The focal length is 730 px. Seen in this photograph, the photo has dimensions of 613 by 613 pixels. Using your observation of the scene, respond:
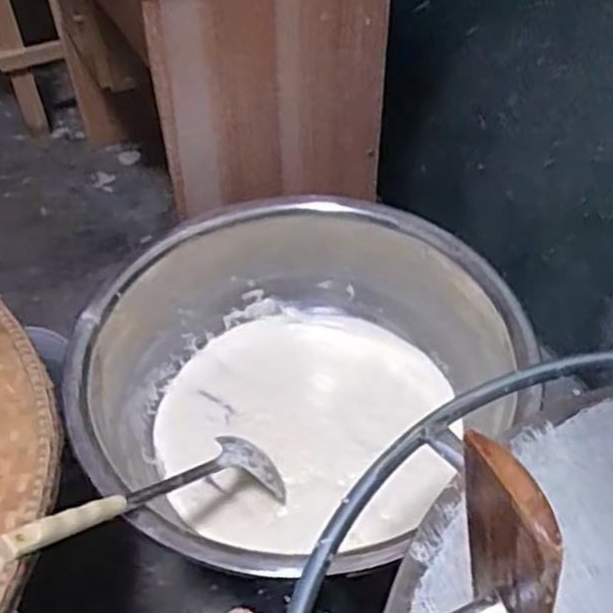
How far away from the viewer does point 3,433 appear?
82.7 centimetres

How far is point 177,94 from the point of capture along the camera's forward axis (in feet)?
3.18

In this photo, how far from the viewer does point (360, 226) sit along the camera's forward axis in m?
1.02

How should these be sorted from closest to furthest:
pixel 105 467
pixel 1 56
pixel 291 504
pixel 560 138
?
pixel 105 467 < pixel 291 504 < pixel 560 138 < pixel 1 56

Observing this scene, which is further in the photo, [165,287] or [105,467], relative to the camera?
[165,287]

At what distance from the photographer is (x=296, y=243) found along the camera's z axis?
105.0 cm

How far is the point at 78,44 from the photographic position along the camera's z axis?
161.1 centimetres

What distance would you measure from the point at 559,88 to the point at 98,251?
949mm

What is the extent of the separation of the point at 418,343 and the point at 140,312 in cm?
39.3

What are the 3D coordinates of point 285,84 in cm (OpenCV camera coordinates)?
(-2.8, -30.5, 101.9)

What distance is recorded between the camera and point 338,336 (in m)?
1.08

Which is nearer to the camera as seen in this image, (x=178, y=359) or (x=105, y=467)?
(x=105, y=467)

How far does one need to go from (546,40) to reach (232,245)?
0.53 m

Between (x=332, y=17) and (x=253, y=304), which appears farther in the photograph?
(x=253, y=304)

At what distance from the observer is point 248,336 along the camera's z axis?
1.10 m

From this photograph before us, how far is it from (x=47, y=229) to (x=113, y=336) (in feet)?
2.52

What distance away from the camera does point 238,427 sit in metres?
1.00

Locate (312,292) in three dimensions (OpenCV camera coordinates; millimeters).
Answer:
(8, -20, 1092)

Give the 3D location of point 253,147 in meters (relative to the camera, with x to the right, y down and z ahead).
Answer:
(-0.079, -0.238, 1.107)

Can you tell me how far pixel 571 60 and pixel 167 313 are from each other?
674 mm

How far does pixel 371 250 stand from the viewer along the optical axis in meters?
1.04

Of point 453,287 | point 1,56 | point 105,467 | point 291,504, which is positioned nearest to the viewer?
point 105,467

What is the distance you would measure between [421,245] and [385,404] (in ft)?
0.73
